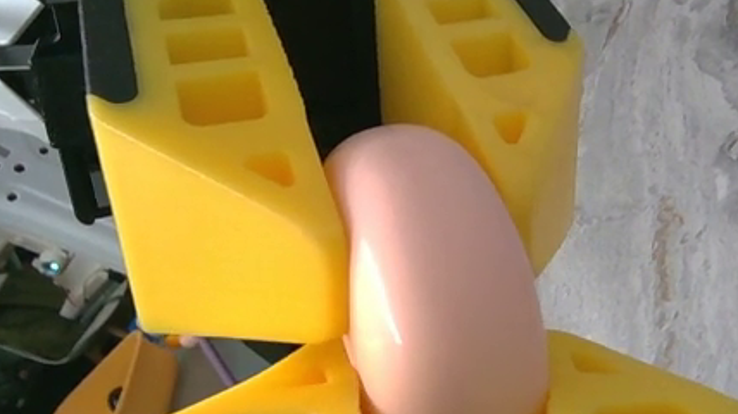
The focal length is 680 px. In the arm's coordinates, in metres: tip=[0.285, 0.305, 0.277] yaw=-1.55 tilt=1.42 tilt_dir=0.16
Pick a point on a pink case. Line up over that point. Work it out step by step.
Pink case: at (440, 340)
Spot straight below the gripper: (449, 371)
Error right in the picture ≈ 0.017 m
Error up in the picture ≈ -0.013 m (measured in the arm's xy plane; from this camera angle, the point appears above the landing spot)
Picture right, in the arm's axes = (cos(yaw), sin(yaw)) = (cos(-1.55), sin(-1.55)) = (0.021, -1.000)
Picture up, in the arm's axes = (-sin(yaw), cos(yaw)) = (1.000, 0.021)
Move = error right × picture right + error up × picture up = 0.017 × (0.021, -1.000) + (-0.013) × (1.000, 0.021) = (-0.013, -0.017) m
Goal = tip + move = (0.285, 0.305) + (-0.013, -0.017) = (0.272, 0.288) m
Distance to move = √((-0.013)² + (-0.017)²) = 0.021 m
Lined up already (within 0.02 m)? 0.021 ≥ 0.02, so no
